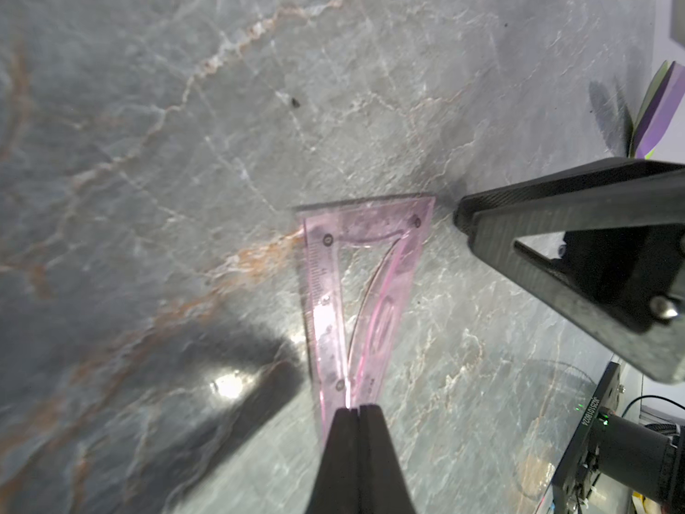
I'd like the distance from the camera to the triangle ruler at 324,282.
[a] 0.109 meters [b] 0.025 meters [c] 0.053 meters

a

how much deeper in the frame is the black plate at 582,454 than pixel 446,57
[a] 0.195 meters [b] 0.318 meters [c] 0.519 meters

a

Estimate the true distance between the triangle ruler at 324,282 and pixel 441,36.
[a] 0.210 meters [b] 0.110 meters

b

Am I right that pixel 652,63 is closer to the camera than pixel 441,36, or not?
[a] Yes [b] No

b

If I'm looking through this camera, how far away is pixel 219,26?
[a] 0.079 meters [b] 0.129 meters

a

Give me the difference in range between pixel 508,423 and pixel 245,372, the first being farther.
[a] 0.454 meters [b] 0.881 meters [c] 0.234 meters [d] 0.120 meters

d

